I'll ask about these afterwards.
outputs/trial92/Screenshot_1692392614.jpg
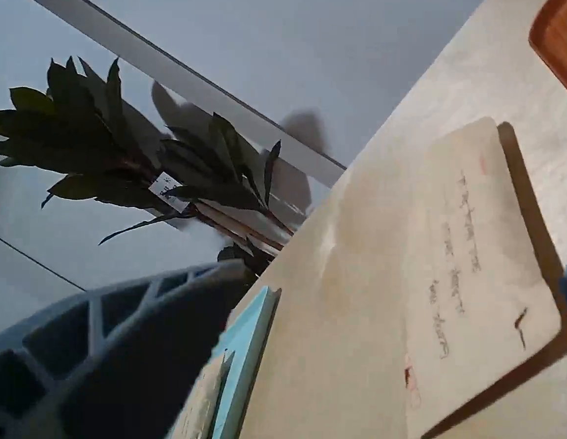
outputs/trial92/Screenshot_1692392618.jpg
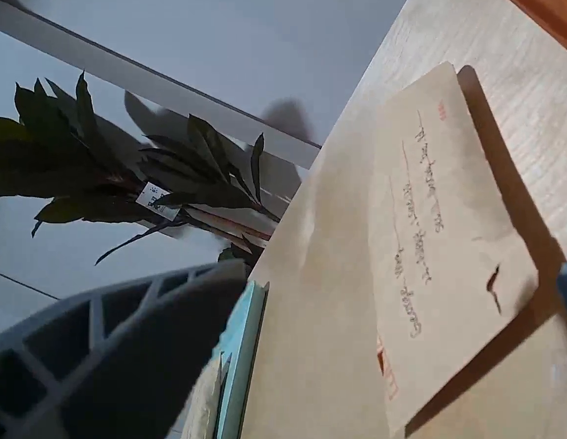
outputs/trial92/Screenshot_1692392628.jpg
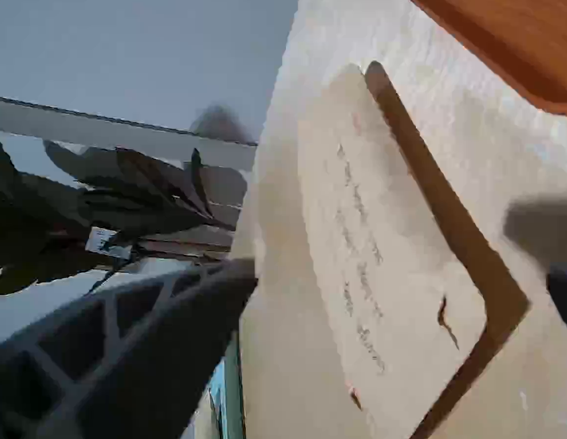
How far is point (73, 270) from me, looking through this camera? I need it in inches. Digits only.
59.6
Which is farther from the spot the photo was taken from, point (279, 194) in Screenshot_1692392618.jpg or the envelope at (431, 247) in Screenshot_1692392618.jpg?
point (279, 194) in Screenshot_1692392618.jpg
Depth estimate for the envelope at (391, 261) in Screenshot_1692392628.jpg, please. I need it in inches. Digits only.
6.6
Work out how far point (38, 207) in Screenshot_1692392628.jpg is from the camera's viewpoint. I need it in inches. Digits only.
57.8
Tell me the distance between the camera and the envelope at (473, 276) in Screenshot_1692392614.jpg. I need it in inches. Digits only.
8.2
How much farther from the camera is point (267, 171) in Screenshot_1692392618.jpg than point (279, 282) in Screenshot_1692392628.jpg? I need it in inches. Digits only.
50.9
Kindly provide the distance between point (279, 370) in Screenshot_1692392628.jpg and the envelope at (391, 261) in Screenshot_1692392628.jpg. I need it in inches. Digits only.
9.0
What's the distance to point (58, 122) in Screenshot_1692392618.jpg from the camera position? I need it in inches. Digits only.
57.1
